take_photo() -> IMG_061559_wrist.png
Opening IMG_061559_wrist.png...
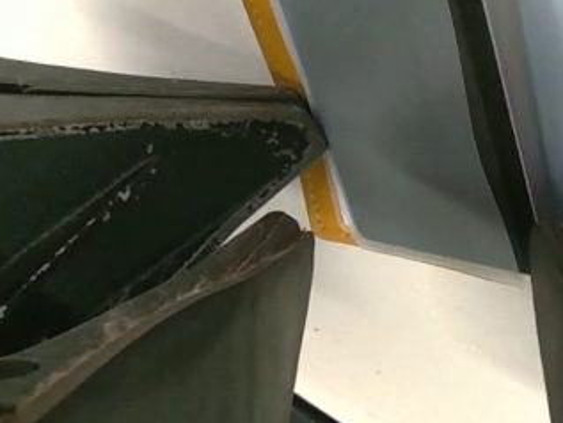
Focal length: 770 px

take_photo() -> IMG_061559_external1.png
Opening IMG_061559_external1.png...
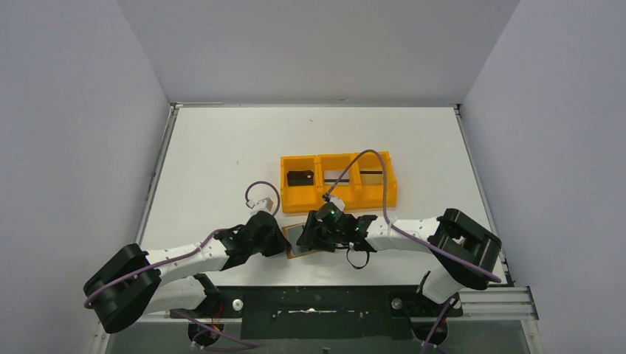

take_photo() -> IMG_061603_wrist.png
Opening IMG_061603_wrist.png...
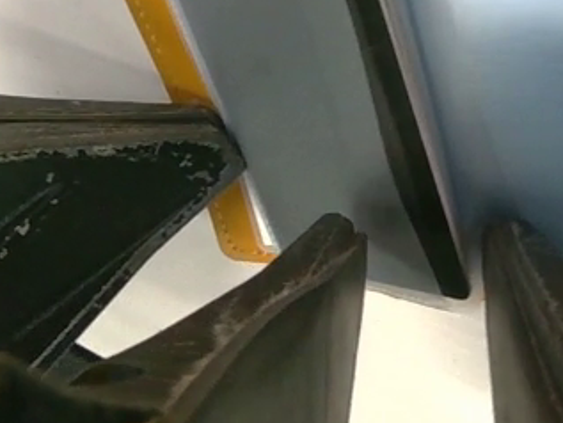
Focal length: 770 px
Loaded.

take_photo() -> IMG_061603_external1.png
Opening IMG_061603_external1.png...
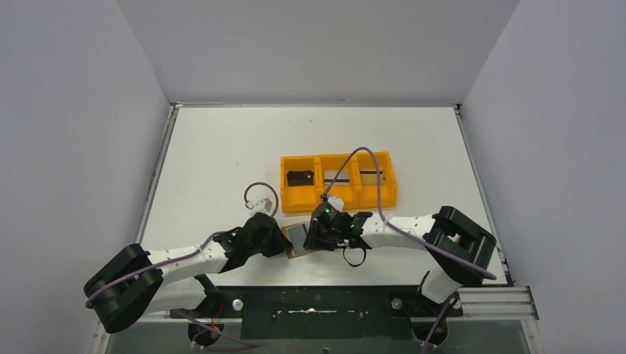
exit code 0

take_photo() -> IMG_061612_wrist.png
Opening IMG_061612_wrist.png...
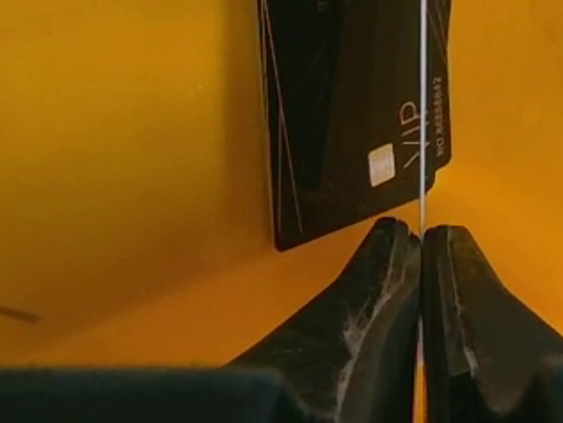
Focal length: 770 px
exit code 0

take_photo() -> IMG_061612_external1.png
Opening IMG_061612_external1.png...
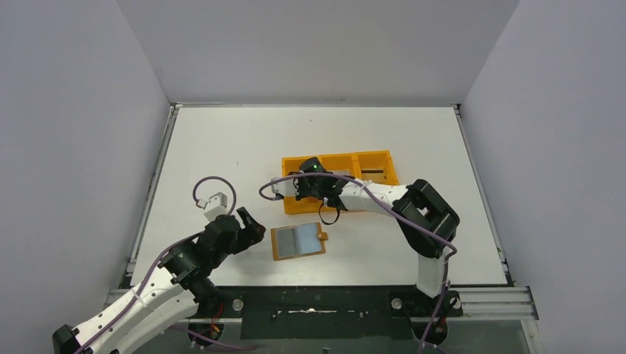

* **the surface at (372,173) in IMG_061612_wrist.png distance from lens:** 20.2 cm
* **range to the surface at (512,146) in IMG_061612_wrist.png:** 19.4 cm
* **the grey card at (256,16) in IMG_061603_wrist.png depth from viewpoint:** 14.9 cm
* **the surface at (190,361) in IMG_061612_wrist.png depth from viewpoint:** 17.6 cm
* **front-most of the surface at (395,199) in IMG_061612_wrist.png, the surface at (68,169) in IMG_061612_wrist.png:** the surface at (68,169) in IMG_061612_wrist.png
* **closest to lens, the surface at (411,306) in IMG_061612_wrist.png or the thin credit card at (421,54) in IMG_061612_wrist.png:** the surface at (411,306) in IMG_061612_wrist.png
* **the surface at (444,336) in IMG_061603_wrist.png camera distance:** 17.7 cm
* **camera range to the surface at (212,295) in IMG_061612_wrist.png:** 19.0 cm
